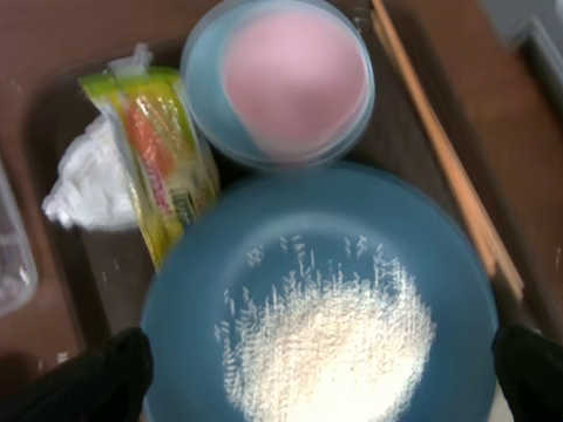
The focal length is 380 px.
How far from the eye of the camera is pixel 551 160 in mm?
282

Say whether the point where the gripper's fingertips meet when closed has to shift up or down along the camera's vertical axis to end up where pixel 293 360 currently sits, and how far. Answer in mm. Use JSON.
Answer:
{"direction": "down", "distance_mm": 64}

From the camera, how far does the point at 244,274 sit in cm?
26.2

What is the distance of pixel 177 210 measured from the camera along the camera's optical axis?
0.26m

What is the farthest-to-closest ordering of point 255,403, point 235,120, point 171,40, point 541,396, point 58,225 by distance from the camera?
1. point 171,40
2. point 58,225
3. point 255,403
4. point 235,120
5. point 541,396

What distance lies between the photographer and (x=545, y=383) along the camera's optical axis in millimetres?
65

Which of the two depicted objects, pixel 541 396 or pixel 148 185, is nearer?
pixel 541 396

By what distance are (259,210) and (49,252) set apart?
0.14 meters

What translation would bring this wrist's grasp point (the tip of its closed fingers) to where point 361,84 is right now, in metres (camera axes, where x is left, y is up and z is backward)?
(-0.033, 0.100, -0.102)

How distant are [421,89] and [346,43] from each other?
0.11 metres

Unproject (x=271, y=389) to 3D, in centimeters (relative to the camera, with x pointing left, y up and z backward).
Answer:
(0.6, -11.5, -24.6)

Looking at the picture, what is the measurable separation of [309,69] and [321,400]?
20.3 cm

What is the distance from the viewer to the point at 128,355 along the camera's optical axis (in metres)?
0.09

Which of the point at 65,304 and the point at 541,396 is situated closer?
the point at 541,396

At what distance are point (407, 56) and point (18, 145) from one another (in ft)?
0.96

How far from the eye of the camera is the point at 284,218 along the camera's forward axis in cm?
25.8

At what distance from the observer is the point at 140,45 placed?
0.984 ft

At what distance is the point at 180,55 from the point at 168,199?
0.382ft

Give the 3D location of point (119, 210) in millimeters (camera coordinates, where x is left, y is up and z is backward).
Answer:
(102, 0, -252)

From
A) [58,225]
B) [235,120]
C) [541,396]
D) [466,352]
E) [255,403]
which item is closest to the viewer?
[541,396]

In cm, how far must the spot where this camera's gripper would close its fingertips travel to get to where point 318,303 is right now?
16.5

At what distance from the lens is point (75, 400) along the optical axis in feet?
0.25

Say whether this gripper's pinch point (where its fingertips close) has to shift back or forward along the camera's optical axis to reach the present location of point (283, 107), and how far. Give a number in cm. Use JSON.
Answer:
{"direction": "forward", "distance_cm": 10.7}

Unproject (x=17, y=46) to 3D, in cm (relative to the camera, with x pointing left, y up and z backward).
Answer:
(19.5, 12.2, -30.2)

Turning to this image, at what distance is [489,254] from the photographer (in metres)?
0.26

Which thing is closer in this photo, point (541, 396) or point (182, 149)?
point (541, 396)

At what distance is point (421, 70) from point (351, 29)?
119 mm
